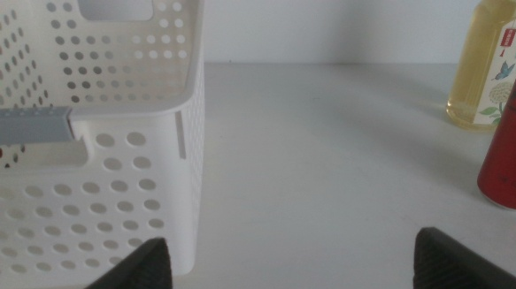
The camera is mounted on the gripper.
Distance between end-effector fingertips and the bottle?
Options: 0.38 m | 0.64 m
0.38 m
